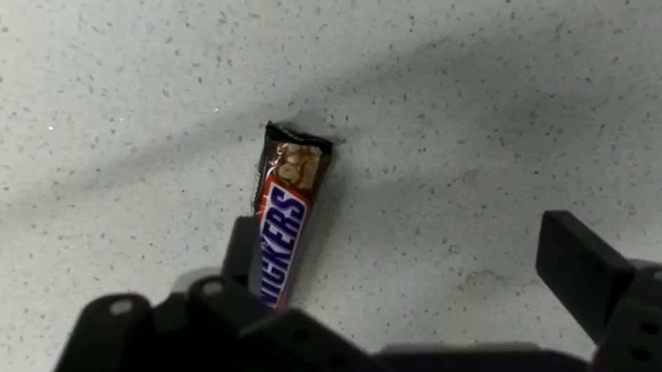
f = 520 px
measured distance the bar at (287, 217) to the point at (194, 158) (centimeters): 5.7
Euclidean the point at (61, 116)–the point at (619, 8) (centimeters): 27.3
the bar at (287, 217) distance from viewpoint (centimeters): 24.9
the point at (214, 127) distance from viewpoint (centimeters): 25.2
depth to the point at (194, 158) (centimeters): 25.7
